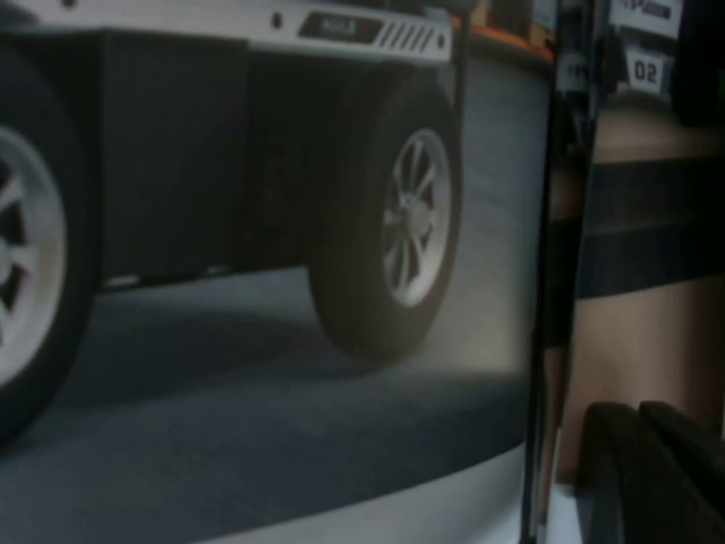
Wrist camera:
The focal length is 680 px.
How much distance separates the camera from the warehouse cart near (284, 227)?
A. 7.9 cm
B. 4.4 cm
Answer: A
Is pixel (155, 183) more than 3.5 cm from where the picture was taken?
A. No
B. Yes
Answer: B
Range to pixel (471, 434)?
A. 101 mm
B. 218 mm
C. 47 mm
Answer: A
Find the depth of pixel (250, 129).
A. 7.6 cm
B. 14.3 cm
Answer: A
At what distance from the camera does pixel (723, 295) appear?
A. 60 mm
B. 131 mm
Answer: B
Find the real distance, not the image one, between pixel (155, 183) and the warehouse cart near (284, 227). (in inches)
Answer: 0.6 in
